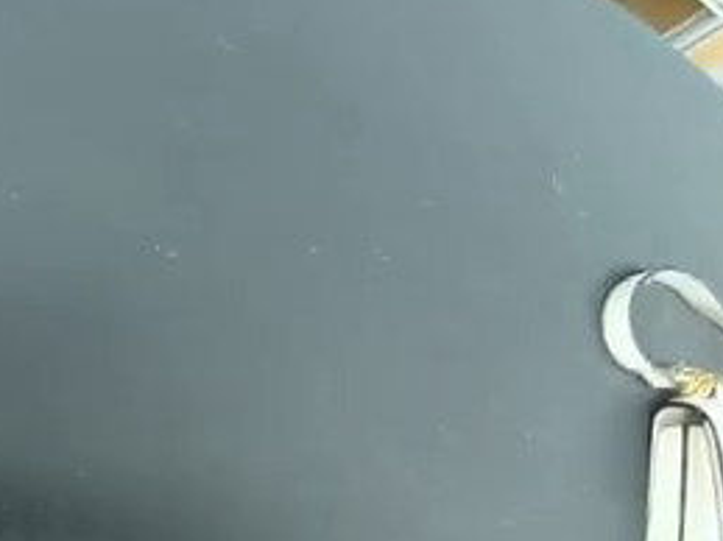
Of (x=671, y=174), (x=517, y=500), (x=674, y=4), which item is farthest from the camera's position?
(x=674, y=4)

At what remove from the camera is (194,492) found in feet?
0.578

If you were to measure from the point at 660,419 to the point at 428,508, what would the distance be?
15.1 cm

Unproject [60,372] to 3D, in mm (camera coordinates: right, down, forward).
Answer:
(-95, 30, 169)

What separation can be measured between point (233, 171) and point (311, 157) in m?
0.033

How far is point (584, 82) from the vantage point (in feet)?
1.106

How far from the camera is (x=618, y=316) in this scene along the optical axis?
0.935 ft

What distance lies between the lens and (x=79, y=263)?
18.2 centimetres

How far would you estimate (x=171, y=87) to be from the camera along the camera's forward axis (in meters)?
0.216

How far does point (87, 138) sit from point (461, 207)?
15.5 centimetres

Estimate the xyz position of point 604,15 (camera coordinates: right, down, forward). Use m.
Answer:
(0.184, -0.195, 0.384)

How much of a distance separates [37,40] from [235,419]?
16.8 cm

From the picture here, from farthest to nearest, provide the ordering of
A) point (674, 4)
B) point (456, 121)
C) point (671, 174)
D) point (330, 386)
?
point (674, 4), point (671, 174), point (456, 121), point (330, 386)

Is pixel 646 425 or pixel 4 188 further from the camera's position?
pixel 646 425

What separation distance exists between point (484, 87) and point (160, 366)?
210 millimetres

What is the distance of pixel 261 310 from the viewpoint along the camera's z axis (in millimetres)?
204

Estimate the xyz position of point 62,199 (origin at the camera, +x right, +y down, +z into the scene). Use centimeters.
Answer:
(-10.0, -2.9, 18.5)

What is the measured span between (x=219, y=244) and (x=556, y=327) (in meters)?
0.157

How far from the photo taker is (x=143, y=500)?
0.168m

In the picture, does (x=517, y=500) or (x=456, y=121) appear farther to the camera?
(x=456, y=121)

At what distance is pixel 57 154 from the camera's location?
7.43 inches

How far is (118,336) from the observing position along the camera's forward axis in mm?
180
